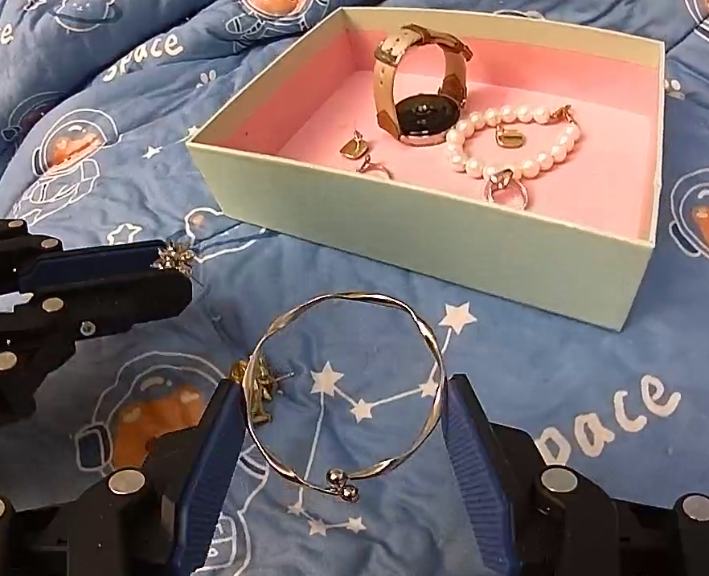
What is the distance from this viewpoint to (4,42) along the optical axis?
294 millimetres

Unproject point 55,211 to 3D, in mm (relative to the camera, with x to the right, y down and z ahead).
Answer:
(-187, -46, 265)

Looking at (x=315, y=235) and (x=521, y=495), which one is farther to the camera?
(x=315, y=235)

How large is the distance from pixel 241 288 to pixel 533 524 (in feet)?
0.549

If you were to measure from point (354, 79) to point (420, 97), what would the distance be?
0.063m

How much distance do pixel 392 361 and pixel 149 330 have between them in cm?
10.9

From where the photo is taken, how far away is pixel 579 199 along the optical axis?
20.6cm

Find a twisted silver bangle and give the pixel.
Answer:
(387, 300)

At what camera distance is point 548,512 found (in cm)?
7.2

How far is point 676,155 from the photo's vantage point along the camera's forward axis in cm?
20.8

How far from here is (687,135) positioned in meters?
0.214

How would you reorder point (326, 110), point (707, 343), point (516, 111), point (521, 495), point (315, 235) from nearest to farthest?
point (521, 495) → point (707, 343) → point (315, 235) → point (516, 111) → point (326, 110)

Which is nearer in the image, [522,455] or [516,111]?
[522,455]

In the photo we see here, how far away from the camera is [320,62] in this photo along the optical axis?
0.902 ft

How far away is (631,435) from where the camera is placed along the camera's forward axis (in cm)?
14.1

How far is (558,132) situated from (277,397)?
0.189 metres

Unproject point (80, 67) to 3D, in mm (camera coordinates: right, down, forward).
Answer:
(-222, -176, 325)

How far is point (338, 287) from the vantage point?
205 millimetres
